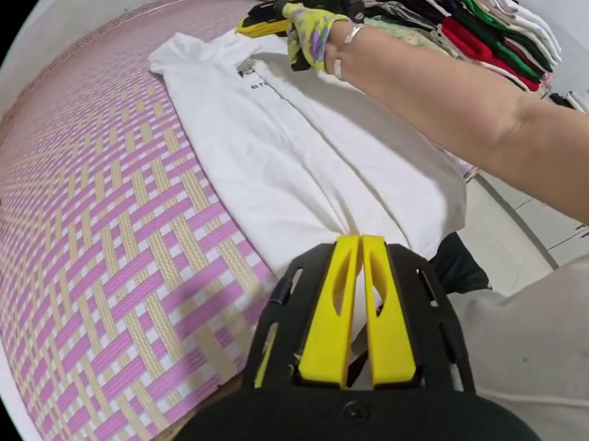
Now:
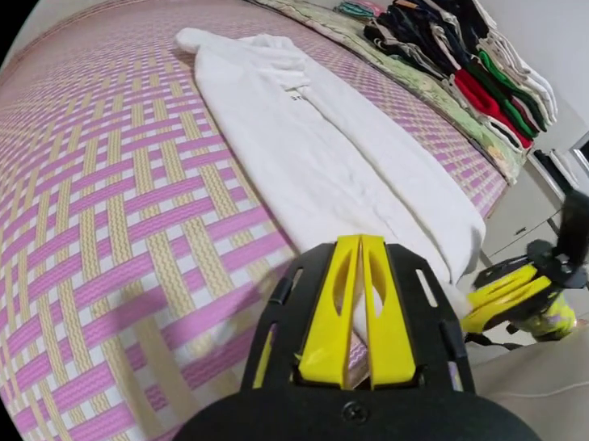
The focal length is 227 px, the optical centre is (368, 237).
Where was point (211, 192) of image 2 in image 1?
[189, 193]
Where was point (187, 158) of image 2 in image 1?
[170, 170]
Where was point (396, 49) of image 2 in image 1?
[377, 10]
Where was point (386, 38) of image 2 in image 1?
[364, 1]
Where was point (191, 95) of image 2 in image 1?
[171, 112]
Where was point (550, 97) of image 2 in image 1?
[548, 34]
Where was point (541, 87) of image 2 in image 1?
[534, 25]
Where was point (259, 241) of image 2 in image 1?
[226, 224]
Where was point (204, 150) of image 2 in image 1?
[183, 159]
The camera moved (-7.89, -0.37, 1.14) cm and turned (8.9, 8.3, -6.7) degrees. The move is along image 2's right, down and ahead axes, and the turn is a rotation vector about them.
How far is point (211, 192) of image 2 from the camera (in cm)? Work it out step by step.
In image 1: (189, 193)
Lens distortion: too large to triangulate
Estimated depth: about 15.9 cm
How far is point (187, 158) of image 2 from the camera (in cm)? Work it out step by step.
In image 1: (170, 170)
Lens distortion: too large to triangulate
Estimated depth: about 16.2 cm
